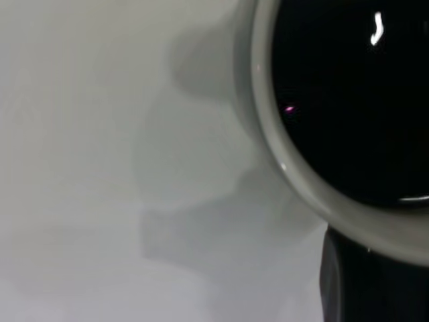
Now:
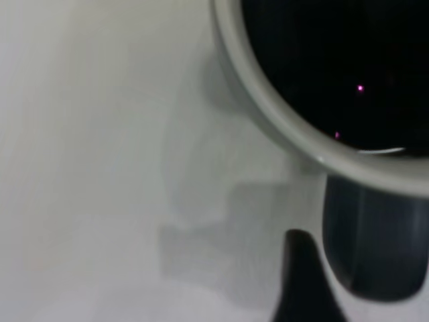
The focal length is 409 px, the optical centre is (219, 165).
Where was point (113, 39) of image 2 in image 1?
out of view
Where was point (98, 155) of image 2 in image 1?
out of view
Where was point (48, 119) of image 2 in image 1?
out of view
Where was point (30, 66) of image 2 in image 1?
out of view
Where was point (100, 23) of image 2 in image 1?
out of view
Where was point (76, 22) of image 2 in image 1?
out of view
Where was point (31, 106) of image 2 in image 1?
out of view
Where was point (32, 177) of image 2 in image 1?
out of view
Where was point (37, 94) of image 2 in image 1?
out of view
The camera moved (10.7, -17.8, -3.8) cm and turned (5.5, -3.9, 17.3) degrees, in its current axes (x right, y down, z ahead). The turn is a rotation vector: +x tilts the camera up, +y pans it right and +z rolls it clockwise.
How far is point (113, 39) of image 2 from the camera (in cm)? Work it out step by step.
Match in image 1: out of view, so can't triangulate
Depth by eye ≈ 19.2 cm
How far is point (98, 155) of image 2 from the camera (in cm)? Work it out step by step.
Match in image 1: out of view, so can't triangulate
Depth by eye ≈ 19.5 cm
